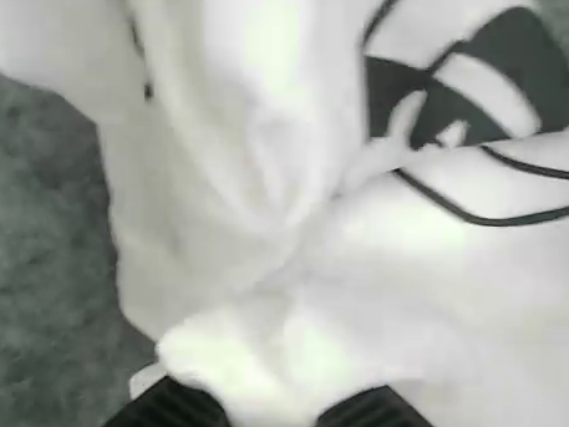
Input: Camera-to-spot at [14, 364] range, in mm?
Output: 176 mm.
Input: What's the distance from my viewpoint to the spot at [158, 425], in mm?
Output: 96 mm.
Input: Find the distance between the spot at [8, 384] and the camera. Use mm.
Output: 178 mm.
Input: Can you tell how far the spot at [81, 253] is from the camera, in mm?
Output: 168 mm.
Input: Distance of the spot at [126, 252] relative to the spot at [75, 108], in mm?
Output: 41 mm.
